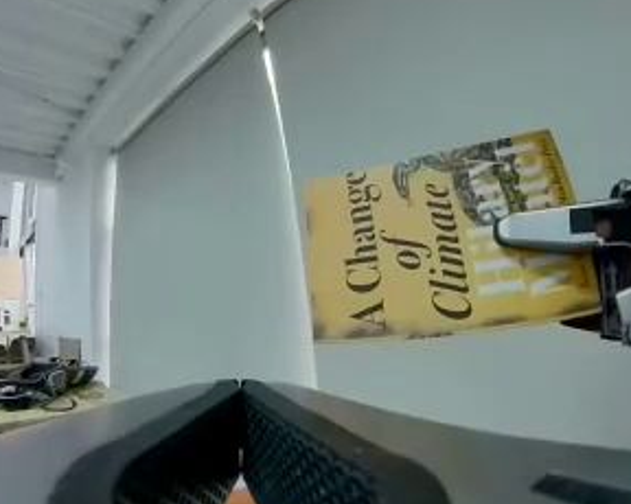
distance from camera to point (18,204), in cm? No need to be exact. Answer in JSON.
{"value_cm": 345}

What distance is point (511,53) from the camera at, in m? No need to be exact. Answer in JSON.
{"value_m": 0.88}

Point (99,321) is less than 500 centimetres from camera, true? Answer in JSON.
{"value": true}

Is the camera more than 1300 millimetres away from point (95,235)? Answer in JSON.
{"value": true}

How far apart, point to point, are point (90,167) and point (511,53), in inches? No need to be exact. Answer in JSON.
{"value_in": 105}

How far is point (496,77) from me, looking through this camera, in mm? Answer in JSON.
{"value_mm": 908}

